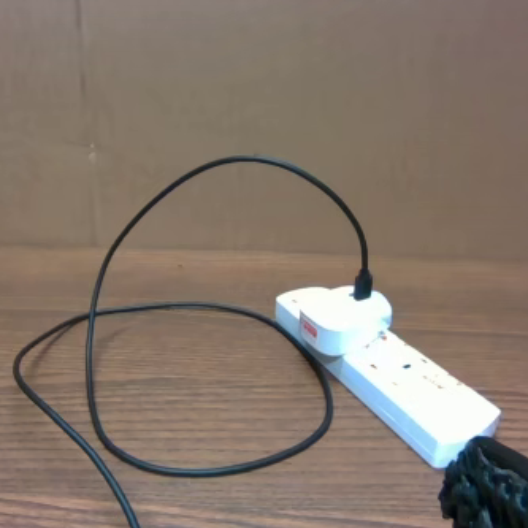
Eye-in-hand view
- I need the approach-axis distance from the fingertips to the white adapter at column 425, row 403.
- 20.8 centimeters
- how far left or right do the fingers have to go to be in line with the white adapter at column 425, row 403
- Right by 14.4 centimeters
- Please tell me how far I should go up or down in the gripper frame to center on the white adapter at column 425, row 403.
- Down by 15.4 centimeters
